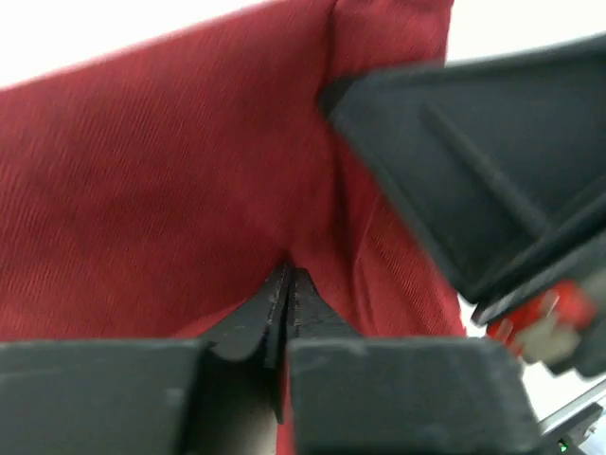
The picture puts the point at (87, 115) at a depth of 9.3 cm.
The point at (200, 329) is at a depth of 13.4 cm.
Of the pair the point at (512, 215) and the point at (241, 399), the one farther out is the point at (512, 215).
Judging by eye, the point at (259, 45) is 10.2 cm from the camera.
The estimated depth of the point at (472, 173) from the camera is 9.1 cm.
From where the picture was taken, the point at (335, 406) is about 3.1 cm away.
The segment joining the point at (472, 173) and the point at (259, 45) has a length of 6.7 cm.
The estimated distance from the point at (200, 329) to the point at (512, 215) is 10.6 cm.
